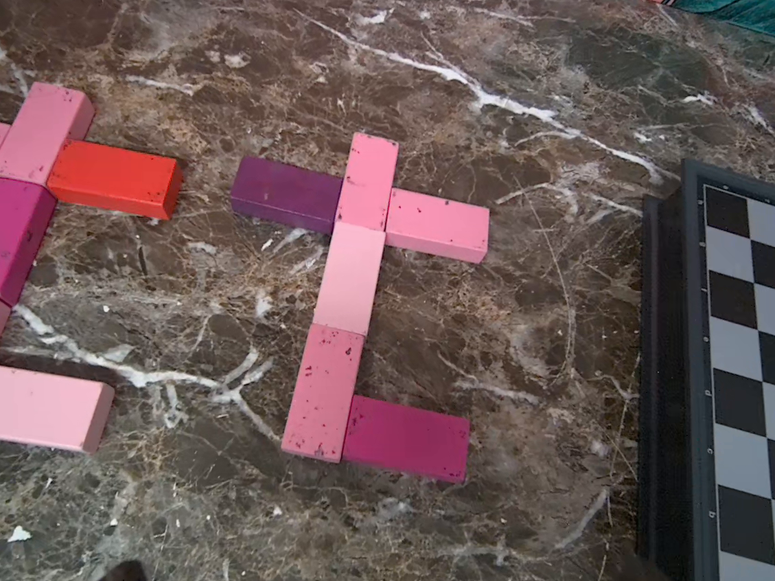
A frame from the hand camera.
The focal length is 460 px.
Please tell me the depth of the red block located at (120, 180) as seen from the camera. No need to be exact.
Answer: 25 centimeters
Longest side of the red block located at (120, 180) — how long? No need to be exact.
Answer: 7 centimeters
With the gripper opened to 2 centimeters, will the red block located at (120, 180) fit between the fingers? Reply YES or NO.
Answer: NO
